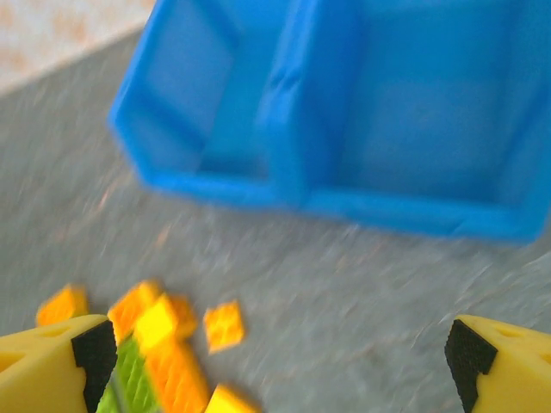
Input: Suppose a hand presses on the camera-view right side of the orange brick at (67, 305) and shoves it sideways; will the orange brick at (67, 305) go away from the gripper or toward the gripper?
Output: Away from the gripper.
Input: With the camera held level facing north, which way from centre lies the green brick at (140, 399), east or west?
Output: West.
